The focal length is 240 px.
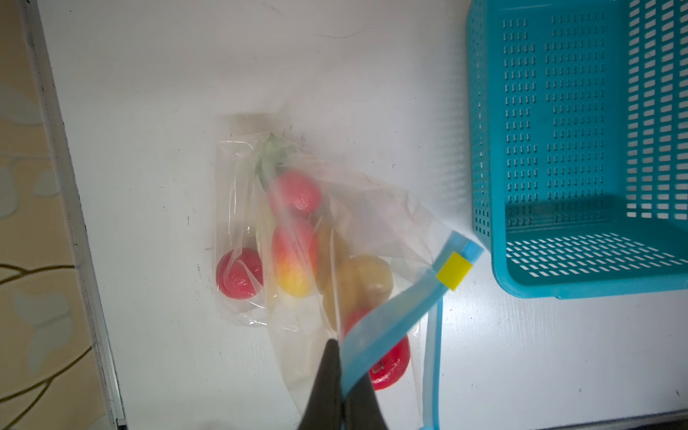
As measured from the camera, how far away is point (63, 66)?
32.1 centimetres

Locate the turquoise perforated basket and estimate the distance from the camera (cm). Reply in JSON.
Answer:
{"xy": [561, 269], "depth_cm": 25.8}

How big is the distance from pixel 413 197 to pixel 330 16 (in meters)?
0.249

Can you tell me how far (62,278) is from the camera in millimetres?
364

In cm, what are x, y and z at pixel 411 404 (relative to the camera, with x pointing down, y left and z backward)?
(26.1, -10.0, -35.6)

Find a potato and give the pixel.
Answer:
(367, 280)

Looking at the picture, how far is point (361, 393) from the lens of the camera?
6.7 centimetres

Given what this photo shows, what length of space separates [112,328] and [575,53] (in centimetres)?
73.1

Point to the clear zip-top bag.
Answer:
(377, 209)

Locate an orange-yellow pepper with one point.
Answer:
(293, 262)

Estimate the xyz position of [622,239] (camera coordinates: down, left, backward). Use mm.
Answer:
(28, -347, -302)

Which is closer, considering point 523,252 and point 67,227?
point 523,252

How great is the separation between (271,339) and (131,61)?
402 millimetres

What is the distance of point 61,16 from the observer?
1.041ft

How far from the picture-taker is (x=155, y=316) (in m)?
0.347

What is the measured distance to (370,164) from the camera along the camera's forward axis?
330 mm

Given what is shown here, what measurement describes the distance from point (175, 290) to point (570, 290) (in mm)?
476

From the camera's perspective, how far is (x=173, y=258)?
13.40 inches

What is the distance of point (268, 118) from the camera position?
0.326 meters

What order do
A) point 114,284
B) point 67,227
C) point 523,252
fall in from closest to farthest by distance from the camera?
point 523,252
point 114,284
point 67,227

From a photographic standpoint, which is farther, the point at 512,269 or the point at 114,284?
the point at 114,284
